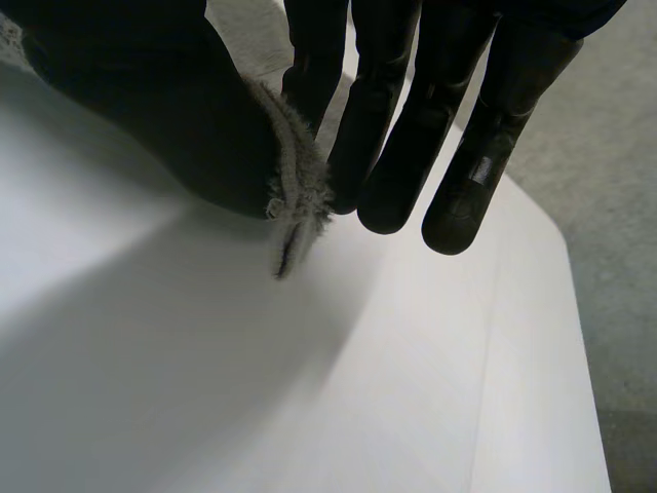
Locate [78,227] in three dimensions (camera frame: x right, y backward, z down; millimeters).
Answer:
(-97, -159, -6)

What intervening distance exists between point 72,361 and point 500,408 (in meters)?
0.242

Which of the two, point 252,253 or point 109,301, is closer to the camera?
point 109,301

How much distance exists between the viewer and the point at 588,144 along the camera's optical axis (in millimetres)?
569

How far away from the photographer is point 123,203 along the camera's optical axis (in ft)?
0.582

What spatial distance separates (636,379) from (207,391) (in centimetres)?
82.3

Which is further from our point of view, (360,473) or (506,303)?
(506,303)

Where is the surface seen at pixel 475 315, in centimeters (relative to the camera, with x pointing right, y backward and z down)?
(11.4, -30.4, 5.5)

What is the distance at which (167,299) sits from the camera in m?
0.164

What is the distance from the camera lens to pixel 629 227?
59.5cm

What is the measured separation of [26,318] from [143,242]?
0.172 ft

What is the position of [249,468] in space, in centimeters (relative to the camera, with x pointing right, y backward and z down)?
(-2.7, -14.5, 8.1)

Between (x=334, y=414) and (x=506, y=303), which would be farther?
(x=506, y=303)

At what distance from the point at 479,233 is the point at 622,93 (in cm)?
33.0

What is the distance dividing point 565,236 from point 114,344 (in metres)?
0.674

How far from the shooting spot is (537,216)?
22.72 inches

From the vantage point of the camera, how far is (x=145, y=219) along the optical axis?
0.180 m

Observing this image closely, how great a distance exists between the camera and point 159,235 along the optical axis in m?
0.179

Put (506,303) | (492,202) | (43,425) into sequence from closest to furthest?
(43,425) → (506,303) → (492,202)

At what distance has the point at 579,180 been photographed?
59.4cm

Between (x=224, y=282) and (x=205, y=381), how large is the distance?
4.7cm

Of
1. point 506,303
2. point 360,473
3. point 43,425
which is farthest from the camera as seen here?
point 506,303

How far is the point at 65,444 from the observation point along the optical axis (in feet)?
0.389
